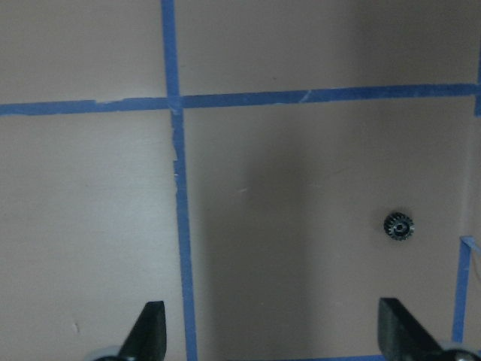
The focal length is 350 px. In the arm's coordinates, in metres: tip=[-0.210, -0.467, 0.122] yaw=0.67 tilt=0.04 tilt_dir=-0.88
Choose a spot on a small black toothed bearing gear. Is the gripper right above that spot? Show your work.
Small black toothed bearing gear: pixel (398, 225)
Going straight down, the gripper lands at: (258, 223)
Gap right in the image ≈ 0.118 m
Gap up in the image ≈ -0.001 m
Image right, in the arm's axes = (cos(yaw), sin(yaw)) = (cos(0.67), sin(0.67)) = (0.784, 0.621)
Image up, in the arm's axes = (-sin(yaw), cos(yaw)) = (-0.621, 0.784)
Move = gap right · image right + gap up · image up = 0.118 · (0.784, 0.621) + (-0.001) · (-0.621, 0.784) = (0.093, 0.072) m
Goal = tip + move = (-0.210, -0.467) + (0.093, 0.072) = (-0.117, -0.395) m
Distance to move = √(0.093² + 0.072²) = 0.118 m
Lined up (within 0.02 m)? 0.118 ≥ 0.02, so no
